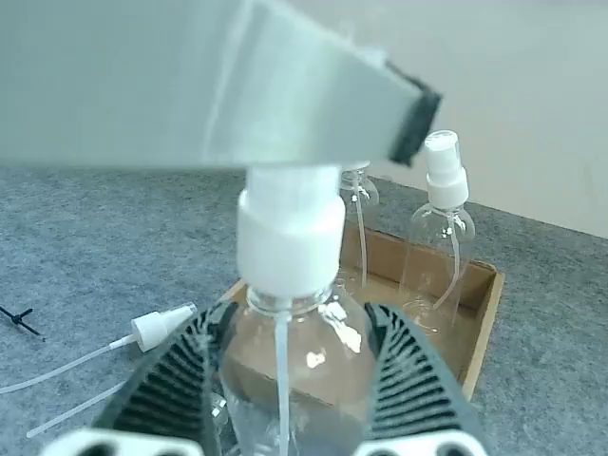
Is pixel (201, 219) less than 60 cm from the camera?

Yes

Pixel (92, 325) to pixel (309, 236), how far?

0.275 m

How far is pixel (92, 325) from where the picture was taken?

0.303 m

